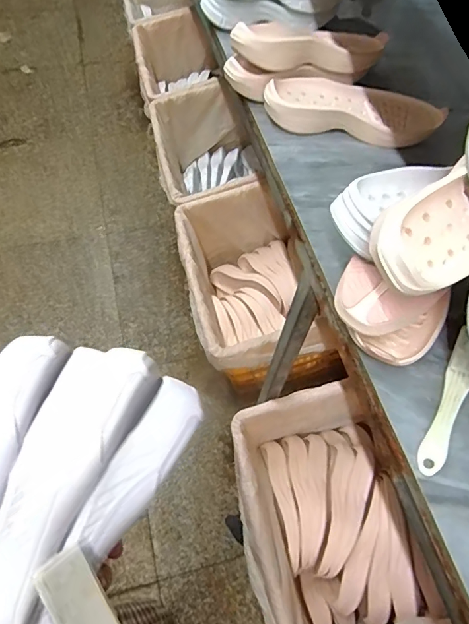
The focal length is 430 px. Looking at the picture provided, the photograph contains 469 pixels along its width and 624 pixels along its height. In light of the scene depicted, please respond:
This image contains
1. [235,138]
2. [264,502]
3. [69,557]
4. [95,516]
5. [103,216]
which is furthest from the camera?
[103,216]

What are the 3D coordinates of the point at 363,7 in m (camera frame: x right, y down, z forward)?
(0.300, -0.709, 1.010)

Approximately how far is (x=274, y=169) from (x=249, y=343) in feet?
1.404

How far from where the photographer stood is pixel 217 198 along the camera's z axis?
1.172m

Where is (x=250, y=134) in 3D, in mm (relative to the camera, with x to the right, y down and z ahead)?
(25, -276, 674)

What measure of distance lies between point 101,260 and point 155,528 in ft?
3.266

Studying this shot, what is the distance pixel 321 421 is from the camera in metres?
1.022

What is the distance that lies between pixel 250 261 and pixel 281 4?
0.709 m

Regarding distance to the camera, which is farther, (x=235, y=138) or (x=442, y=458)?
(x=235, y=138)

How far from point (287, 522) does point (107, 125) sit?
202.2cm

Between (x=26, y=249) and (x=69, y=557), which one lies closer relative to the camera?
(x=69, y=557)

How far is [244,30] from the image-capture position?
61.0 centimetres

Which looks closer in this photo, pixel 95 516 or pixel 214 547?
pixel 95 516

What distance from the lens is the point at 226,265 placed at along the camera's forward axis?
1377mm

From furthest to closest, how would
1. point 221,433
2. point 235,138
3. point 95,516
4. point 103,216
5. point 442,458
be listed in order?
point 103,216 > point 235,138 > point 221,433 > point 442,458 > point 95,516

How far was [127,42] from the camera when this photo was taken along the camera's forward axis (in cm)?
238.0

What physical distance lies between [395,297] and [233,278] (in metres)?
0.949

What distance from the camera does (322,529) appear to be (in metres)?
0.920

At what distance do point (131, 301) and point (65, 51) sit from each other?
1.706 metres

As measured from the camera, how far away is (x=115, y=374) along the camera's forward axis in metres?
0.289

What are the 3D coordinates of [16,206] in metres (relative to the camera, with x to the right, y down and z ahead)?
(-0.897, -0.437, 1.790)

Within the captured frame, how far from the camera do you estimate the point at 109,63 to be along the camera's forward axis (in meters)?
2.368

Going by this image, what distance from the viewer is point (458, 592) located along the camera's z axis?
35.8cm
